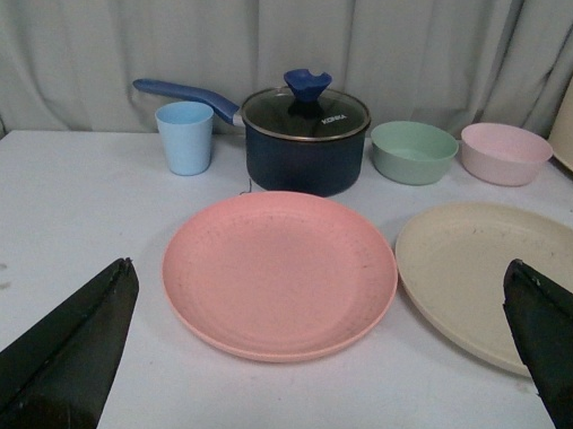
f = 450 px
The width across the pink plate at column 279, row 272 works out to 0.220 m.
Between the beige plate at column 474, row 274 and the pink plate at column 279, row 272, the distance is 0.197 m.
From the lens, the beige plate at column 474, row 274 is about 0.455 m away.
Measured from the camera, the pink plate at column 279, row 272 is 0.460 m away.
